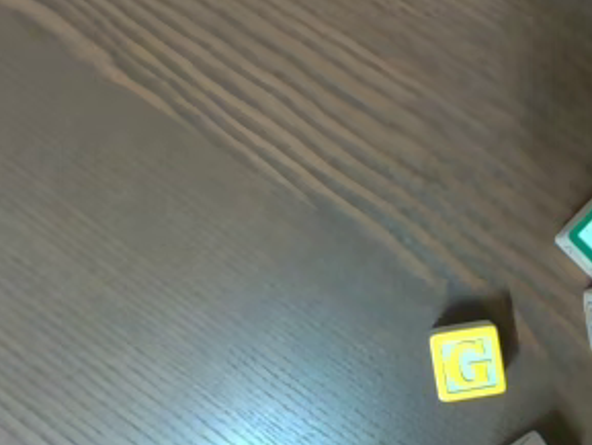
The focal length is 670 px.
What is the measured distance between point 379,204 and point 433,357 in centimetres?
7.9

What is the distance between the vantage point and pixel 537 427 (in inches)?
11.93

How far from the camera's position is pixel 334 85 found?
1.098 feet

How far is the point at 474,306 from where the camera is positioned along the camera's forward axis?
0.313 metres

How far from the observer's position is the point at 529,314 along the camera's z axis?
0.308 m

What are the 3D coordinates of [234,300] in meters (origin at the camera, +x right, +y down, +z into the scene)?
(-0.029, 0.039, 0.336)

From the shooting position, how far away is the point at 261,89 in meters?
0.342

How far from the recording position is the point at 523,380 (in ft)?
1.004

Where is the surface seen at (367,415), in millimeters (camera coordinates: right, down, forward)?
(35, 94, 319)

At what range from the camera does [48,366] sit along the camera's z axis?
352mm

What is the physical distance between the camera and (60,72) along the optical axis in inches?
14.28

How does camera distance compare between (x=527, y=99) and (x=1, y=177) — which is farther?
(x=1, y=177)

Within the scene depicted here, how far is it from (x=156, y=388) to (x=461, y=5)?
243 mm

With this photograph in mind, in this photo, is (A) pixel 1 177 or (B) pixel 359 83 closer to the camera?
(B) pixel 359 83

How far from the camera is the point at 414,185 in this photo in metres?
0.323

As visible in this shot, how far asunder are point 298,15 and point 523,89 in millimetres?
118

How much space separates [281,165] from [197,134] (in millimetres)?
45

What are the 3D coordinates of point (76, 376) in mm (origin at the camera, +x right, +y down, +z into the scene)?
(-108, 78, 349)

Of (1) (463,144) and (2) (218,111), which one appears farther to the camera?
(2) (218,111)

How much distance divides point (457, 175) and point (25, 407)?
24.6 cm

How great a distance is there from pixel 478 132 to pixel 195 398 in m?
0.192
